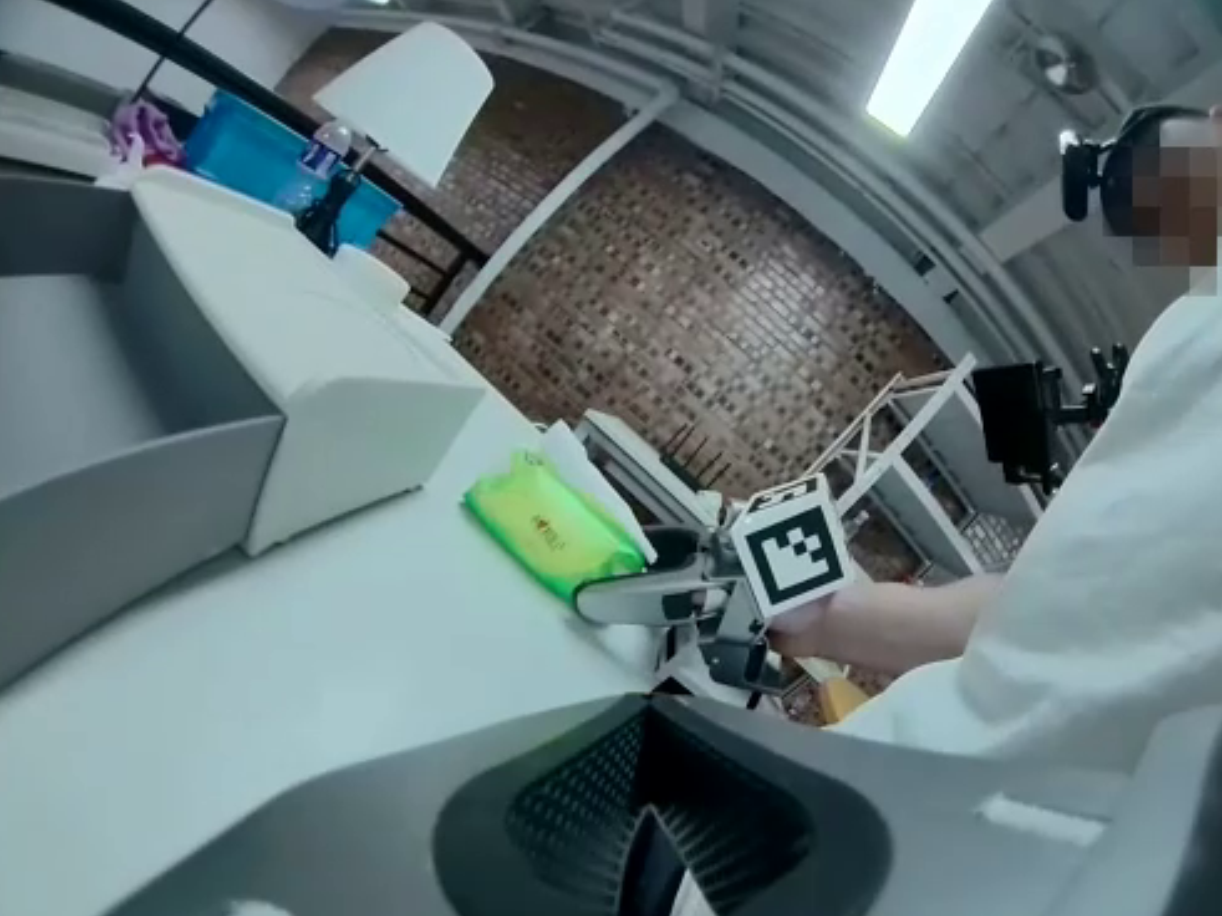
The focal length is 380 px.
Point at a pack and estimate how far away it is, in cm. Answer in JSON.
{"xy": [551, 531], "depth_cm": 26.0}
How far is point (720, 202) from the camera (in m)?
1.787
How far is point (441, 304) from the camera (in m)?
2.013
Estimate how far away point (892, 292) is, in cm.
175.8
